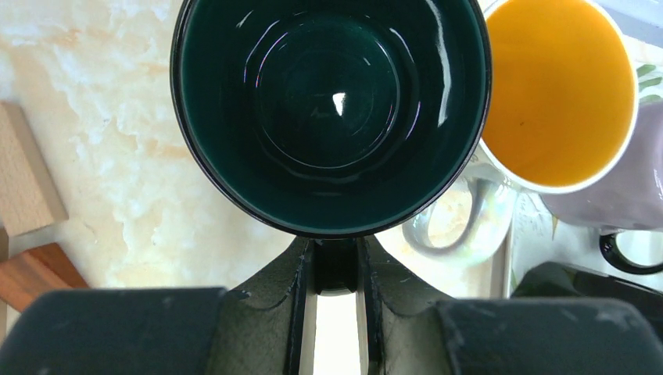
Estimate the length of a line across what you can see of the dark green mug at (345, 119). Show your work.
True size ≈ 8.7 cm
Edges: (178, 119), (484, 119)
Apparent size = 484 - 178 = 306 px
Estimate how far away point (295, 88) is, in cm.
12.4
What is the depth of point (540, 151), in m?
0.187
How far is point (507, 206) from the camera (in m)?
0.149
